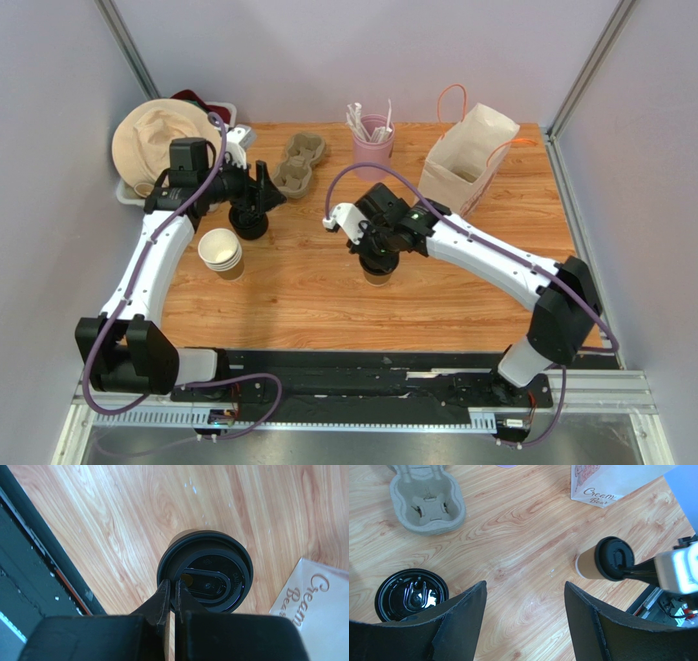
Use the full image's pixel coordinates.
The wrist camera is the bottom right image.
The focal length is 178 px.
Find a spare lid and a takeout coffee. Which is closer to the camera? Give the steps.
Spare lid: pixel (411, 594), depth: about 24.9 cm
Takeout coffee: pixel (588, 563), depth: about 36.3 cm
Comparison: 24.9 < 36.3
Answer: spare lid
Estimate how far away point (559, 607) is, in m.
0.412
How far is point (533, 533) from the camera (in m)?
0.417
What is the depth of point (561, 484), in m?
0.466
